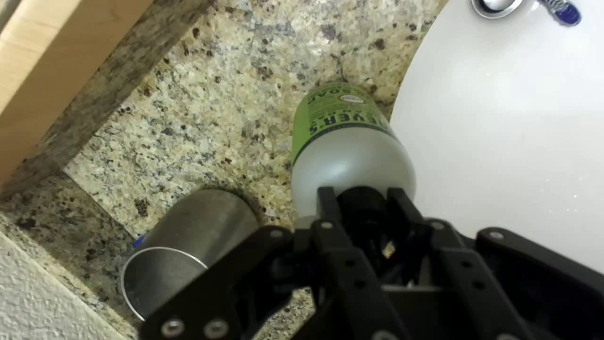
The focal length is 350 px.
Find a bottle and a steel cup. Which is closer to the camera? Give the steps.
Bottle: at (347, 150), depth ~ 16.8 cm
Steel cup: at (188, 246), depth ~ 23.4 cm
Comparison: 16.8 < 23.4
Closer to the camera: bottle
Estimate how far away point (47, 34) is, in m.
0.16
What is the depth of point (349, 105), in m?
0.20
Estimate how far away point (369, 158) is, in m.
0.17
